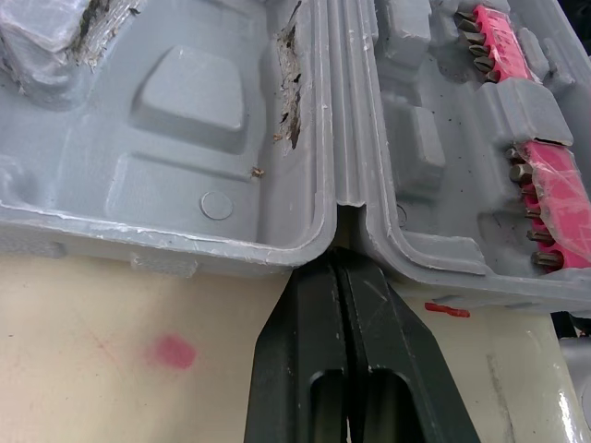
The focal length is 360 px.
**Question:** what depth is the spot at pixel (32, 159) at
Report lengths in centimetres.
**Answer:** 8.3 centimetres.

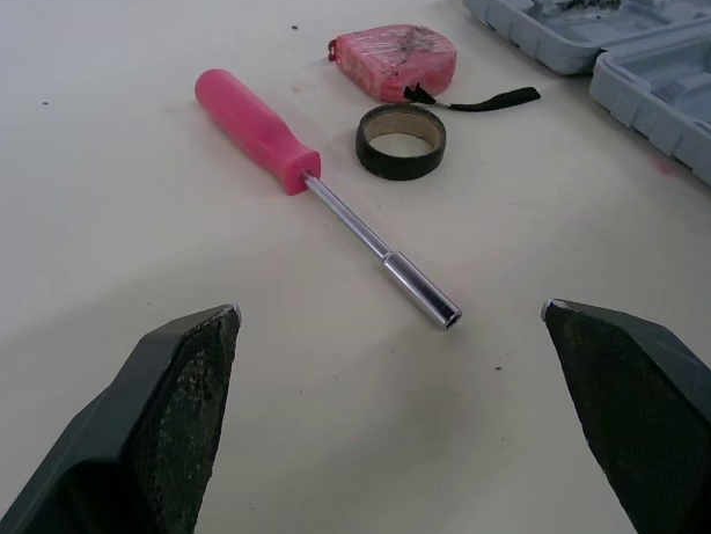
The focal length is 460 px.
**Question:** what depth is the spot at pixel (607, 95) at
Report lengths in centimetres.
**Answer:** 22.8 centimetres.

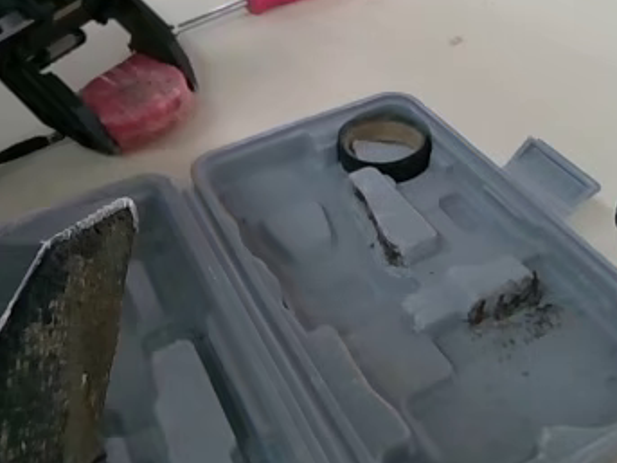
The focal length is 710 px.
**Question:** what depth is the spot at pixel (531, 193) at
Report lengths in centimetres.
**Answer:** 29.4 centimetres.

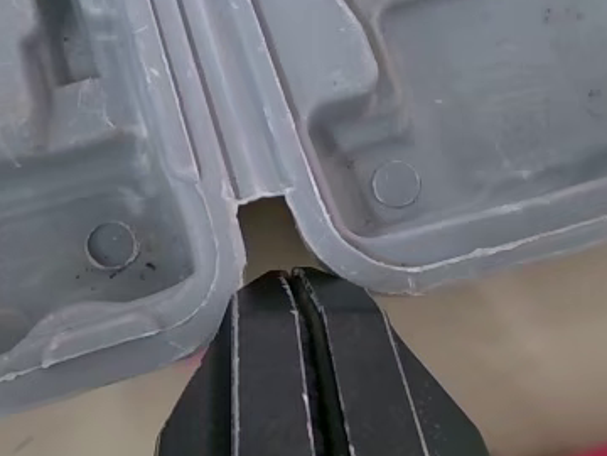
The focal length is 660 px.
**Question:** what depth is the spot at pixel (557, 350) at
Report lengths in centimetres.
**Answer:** 11.2 centimetres.

